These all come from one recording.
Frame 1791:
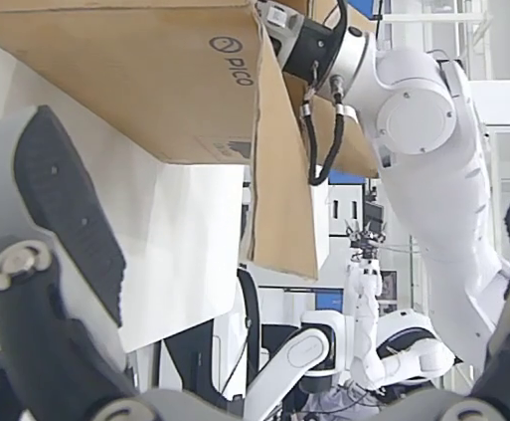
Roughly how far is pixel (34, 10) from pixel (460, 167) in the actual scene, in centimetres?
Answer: 39.0
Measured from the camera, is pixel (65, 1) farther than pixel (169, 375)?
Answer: No.
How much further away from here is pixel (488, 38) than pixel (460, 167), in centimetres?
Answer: 742.9
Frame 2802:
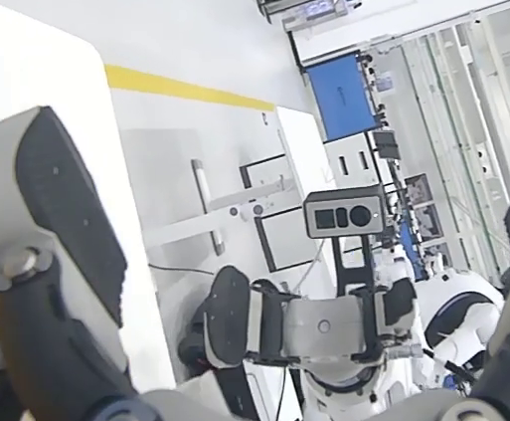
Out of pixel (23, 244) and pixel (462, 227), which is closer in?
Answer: pixel (23, 244)
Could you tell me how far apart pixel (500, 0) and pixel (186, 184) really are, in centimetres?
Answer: 607.2
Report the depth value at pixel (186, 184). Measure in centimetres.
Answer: 233.7
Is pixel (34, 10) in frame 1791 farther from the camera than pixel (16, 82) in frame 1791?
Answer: No.
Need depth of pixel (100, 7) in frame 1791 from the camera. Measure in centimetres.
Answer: 23.9
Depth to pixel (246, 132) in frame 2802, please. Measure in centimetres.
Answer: 368.0
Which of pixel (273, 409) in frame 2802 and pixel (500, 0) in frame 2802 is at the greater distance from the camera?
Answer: pixel (500, 0) in frame 2802
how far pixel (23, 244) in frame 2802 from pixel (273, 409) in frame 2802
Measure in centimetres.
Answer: 190.3
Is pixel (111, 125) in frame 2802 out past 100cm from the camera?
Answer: No.
